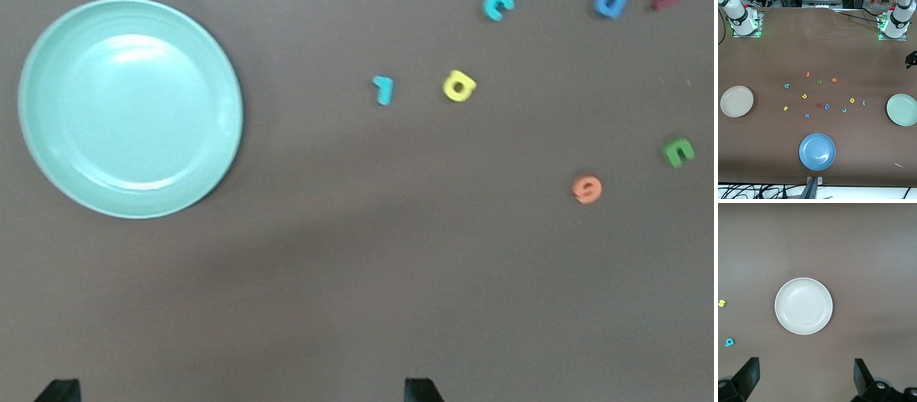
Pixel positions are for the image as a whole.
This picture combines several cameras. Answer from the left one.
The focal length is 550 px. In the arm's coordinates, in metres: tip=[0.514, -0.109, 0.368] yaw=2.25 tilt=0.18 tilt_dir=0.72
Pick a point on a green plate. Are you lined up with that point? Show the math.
Green plate: at (130, 107)
Going straight down, the gripper lands at: (263, 143)
Gap right in the image: about -0.123 m
Gap up in the image: about 0.039 m
Image right, in the arm's axes = (cos(yaw), sin(yaw)) = (cos(2.25), sin(2.25)) = (-0.628, 0.778)
Image up, in the arm's axes = (-sin(yaw), cos(yaw)) = (-0.778, -0.628)
Move = gap right * image right + gap up * image up = -0.123 * (-0.628, 0.778) + 0.039 * (-0.778, -0.628) = (0.047, -0.120) m
Target = tip + move = (0.514, -0.109) + (0.047, -0.120) = (0.561, -0.229) m
Length of the move = sqrt(0.047^2 + (-0.120)^2) = 0.129 m
Lined up (within 0.02 m)? 0.129 >= 0.02, so no
